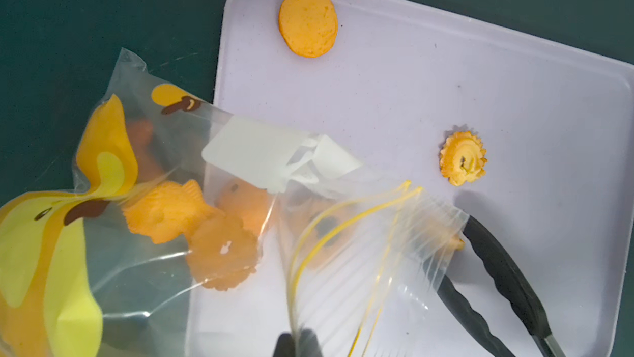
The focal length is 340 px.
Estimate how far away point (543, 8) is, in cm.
28.4
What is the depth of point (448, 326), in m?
0.280
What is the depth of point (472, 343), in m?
0.287
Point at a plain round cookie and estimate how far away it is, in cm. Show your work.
Position in the image: (308, 14)
Edge pixels: (279, 22), (338, 22)
Span in pixels = 338 - 279 = 59 px
True span ≈ 4.0 cm
Depth = focal length · true span / span in pixels = 340 · 4.0 / 59 = 23.1 cm
